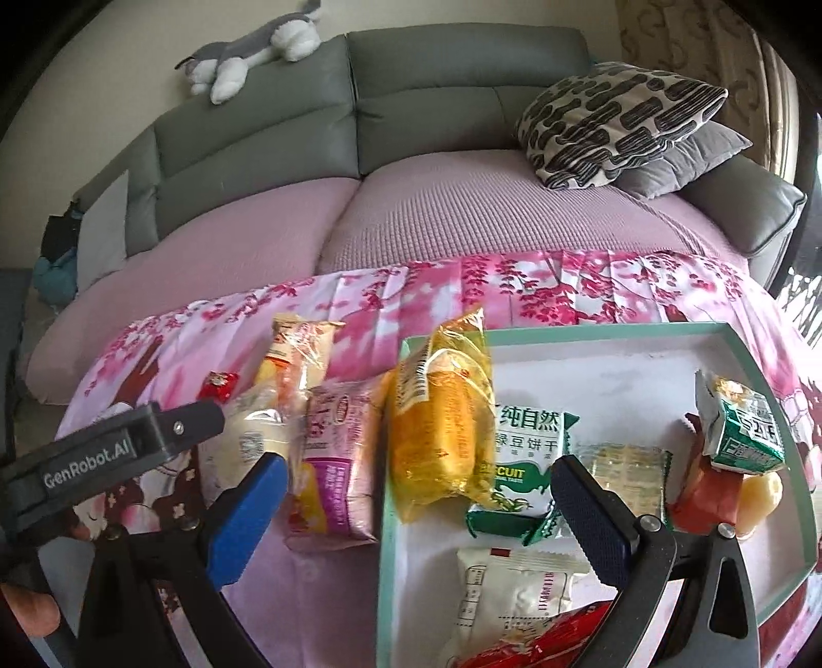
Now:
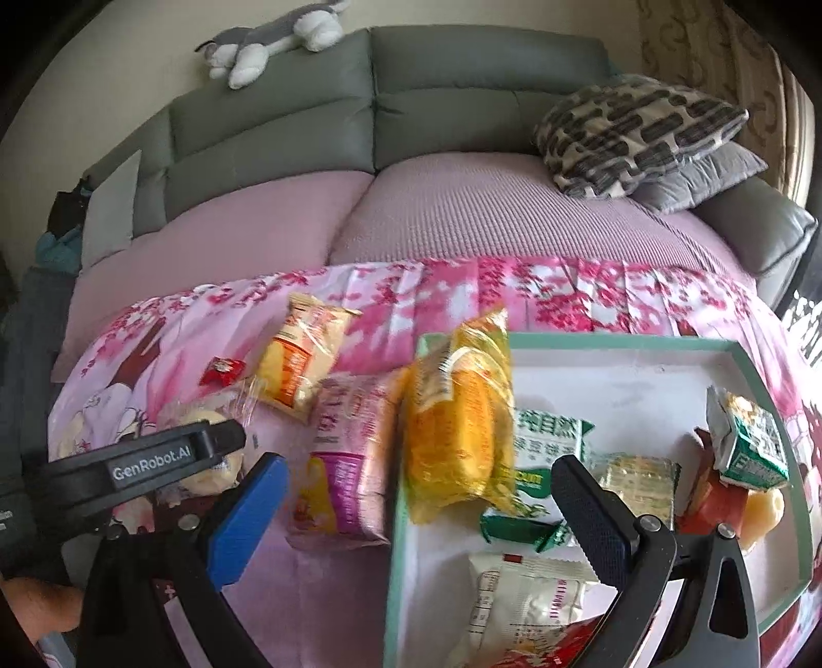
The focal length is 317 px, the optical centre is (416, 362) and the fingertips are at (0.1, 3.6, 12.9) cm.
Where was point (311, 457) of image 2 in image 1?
[302, 463]
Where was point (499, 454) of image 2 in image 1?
[480, 451]
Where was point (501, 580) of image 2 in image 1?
[487, 574]
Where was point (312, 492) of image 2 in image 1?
[304, 495]
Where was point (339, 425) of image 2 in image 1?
[327, 431]
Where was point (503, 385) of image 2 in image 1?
[483, 383]
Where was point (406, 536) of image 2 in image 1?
[395, 534]
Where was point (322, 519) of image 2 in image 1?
[314, 521]
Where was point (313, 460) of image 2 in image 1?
[304, 466]
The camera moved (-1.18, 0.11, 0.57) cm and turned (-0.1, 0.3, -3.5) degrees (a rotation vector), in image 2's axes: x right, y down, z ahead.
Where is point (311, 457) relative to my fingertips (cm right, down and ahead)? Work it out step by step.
Same point in image 1: (302, 463)
Lens distortion: too large to triangulate
Estimated depth ≈ 14.7 cm
Right of the camera ≈ -5.3 cm
Down from the camera ≈ 4.7 cm
From the fingertips = (right, down, depth) - fingertips = (-5.3, 4.7, 14.7) - (0.1, 3.6, 12.9) = (-5.4, 1.1, 1.8) cm
Between the fingers? no
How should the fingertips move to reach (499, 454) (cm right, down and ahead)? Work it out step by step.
Same point in image 1: (480, 451)
Lens distortion: too large to triangulate
Estimated depth ≈ 13.7 cm
Right of the camera ≈ 3.8 cm
Down from the camera ≈ 4.2 cm
From the fingertips = (right, down, depth) - fingertips = (3.8, 4.2, 13.7) - (0.1, 3.6, 12.9) = (3.7, 0.6, 0.8) cm
Between the fingers? maybe
